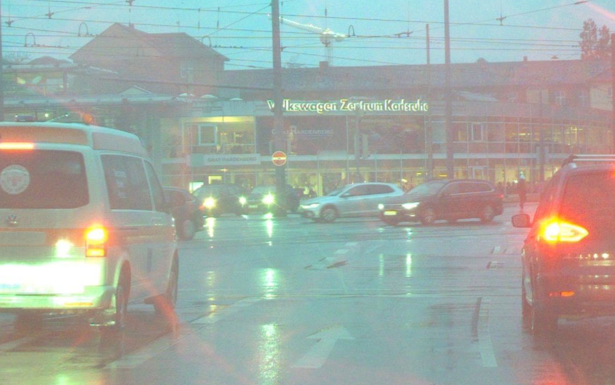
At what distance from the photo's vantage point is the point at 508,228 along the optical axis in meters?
17.5

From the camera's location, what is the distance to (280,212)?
7687 centimetres

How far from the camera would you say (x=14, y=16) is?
35794 millimetres

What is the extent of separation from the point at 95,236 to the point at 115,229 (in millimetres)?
209

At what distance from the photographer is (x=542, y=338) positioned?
17385 mm

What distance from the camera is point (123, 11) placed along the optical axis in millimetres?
28725

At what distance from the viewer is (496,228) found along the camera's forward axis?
17516 millimetres

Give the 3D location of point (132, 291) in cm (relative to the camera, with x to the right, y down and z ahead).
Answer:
(-170, 96, 1775)

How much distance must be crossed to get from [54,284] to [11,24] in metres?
19.0

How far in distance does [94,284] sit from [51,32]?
38.0 ft

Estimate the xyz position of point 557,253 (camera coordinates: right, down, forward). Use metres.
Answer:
(2.38, 0.58, 17.40)

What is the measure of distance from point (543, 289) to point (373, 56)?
5967 cm

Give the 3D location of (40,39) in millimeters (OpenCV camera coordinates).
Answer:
(-4143, -2350, 28592)

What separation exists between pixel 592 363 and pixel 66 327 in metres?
5.05

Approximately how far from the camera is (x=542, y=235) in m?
17.5

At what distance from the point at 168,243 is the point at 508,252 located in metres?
3.27

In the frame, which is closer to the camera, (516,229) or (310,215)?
(516,229)

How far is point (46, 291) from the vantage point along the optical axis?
58.1ft

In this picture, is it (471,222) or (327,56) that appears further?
(327,56)

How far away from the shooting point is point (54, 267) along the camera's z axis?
57.9 ft

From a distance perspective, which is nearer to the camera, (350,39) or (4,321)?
(4,321)
